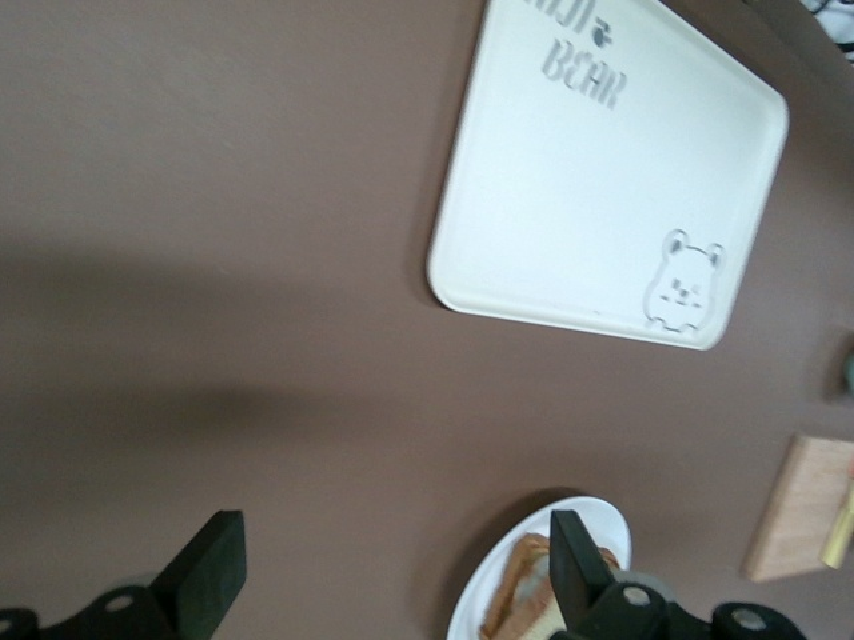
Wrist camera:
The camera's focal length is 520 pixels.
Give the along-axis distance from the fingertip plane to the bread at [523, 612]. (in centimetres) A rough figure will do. About 25 centimetres along the axis.
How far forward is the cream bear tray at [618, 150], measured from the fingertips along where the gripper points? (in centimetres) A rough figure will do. Approximately 27 centimetres.
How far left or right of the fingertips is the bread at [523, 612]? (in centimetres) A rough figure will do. Around 9 centimetres right.
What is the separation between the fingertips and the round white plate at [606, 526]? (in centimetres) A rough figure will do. I'd put it at 40 centimetres.
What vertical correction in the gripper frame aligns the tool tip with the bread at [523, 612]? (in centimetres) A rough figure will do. It's 20 centimetres down.
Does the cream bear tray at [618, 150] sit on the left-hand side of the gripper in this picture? no
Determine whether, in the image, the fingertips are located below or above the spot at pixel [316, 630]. The fingertips appear above the spot at pixel [316, 630] in the image.
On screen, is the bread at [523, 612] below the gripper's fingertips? Yes.
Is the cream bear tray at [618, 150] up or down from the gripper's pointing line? Go up.
